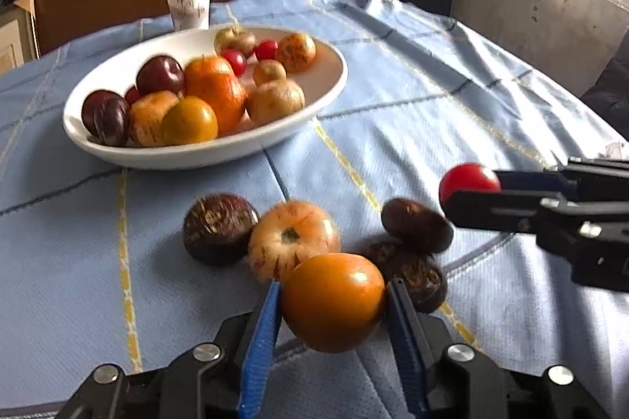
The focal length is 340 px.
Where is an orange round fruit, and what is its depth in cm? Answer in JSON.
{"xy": [335, 294], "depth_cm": 10.8}
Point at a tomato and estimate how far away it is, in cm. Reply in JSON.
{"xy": [471, 176], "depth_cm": 15.2}
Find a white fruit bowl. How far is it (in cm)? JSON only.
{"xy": [184, 41], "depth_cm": 33.9}
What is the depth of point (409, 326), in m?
0.09
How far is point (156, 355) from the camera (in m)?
0.14
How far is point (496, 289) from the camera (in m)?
0.18
